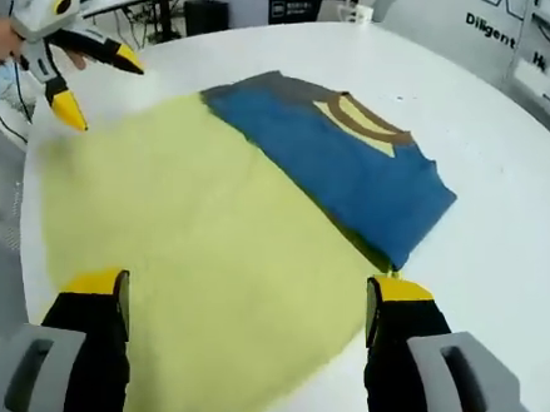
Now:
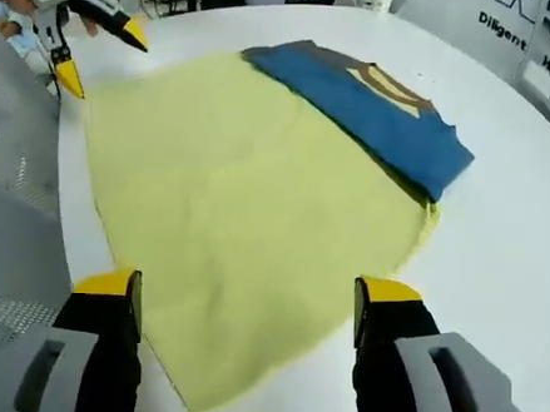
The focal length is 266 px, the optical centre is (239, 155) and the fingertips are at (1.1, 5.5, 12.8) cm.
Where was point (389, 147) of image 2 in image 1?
[349, 204]
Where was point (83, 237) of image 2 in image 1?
[41, 303]
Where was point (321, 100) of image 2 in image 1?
[277, 150]
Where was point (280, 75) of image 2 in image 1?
[235, 121]
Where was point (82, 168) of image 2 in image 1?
[39, 231]
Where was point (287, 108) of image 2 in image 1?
[242, 159]
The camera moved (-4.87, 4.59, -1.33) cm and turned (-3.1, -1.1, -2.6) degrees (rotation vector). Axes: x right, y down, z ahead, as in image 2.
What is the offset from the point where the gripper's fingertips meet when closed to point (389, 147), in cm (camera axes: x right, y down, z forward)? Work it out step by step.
Match in image 1: (349, 204)
Lens distortion: too large to triangulate
Estimated depth ≈ 24.6 cm
Right of the camera ≈ 15.5 cm
Down from the camera ≈ -0.8 cm
From the fingertips = (right, down, depth) - fingertips = (15.5, -0.8, 24.6) - (1.1, 5.5, 12.8) = (14.4, -6.3, 11.8) cm
Is that point where the fingertips would close? no
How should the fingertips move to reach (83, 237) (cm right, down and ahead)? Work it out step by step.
Match in image 1: (41, 303)
Lens distortion: too large to triangulate
Estimated depth ≈ 17.1 cm
Right of the camera ≈ -12.0 cm
Down from the camera ≈ 6.3 cm
From the fingertips = (right, down, depth) - fingertips = (-12.0, 6.3, 17.1) - (1.1, 5.5, 12.8) = (-13.1, 0.8, 4.3) cm
Is that point where the fingertips would close? no
